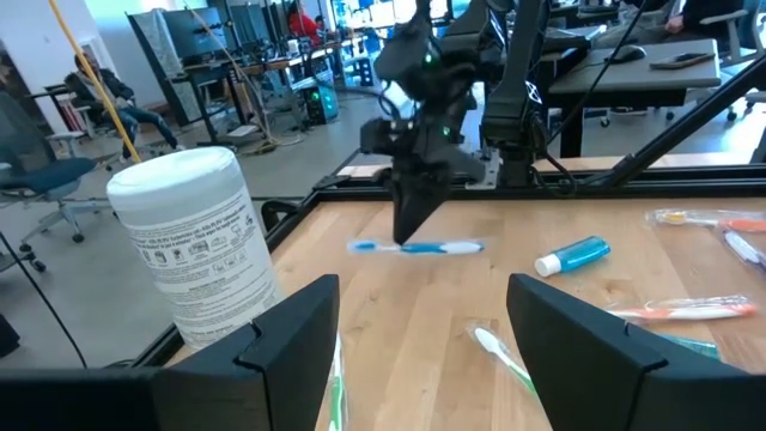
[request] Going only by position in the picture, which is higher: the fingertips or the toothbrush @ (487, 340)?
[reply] The fingertips
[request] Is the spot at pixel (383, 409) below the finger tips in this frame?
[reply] Yes
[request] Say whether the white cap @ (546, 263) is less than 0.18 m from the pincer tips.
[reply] No
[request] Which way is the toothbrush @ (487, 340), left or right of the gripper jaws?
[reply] right
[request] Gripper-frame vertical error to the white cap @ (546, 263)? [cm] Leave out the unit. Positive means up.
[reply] -14.7
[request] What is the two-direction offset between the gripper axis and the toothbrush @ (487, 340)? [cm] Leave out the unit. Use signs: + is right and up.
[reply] 8.6, -18.0
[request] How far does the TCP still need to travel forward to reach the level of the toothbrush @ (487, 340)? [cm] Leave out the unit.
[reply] 21.2
